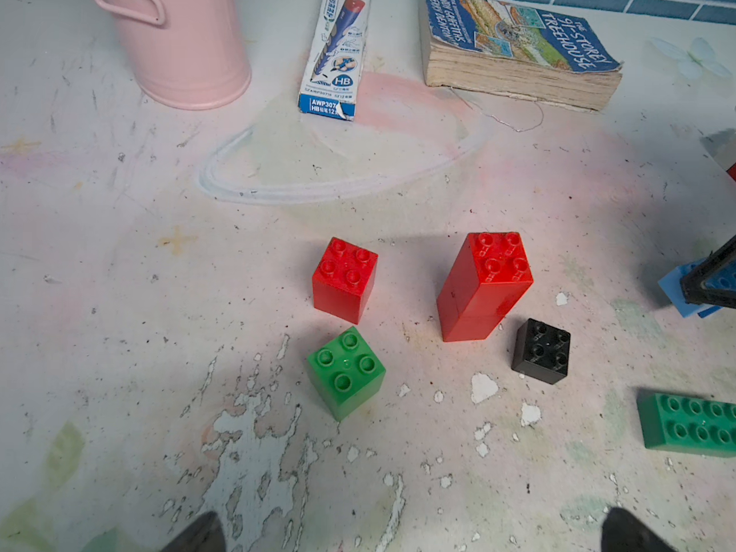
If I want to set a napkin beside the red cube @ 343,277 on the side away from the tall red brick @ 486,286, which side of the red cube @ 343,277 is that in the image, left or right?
left
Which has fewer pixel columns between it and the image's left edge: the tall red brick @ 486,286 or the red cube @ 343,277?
the red cube
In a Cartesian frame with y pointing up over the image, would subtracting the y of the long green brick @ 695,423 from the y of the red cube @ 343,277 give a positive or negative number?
positive
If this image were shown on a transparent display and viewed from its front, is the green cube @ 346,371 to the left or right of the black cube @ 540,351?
left
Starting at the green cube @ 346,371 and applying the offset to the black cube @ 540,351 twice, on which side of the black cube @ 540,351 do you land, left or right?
right
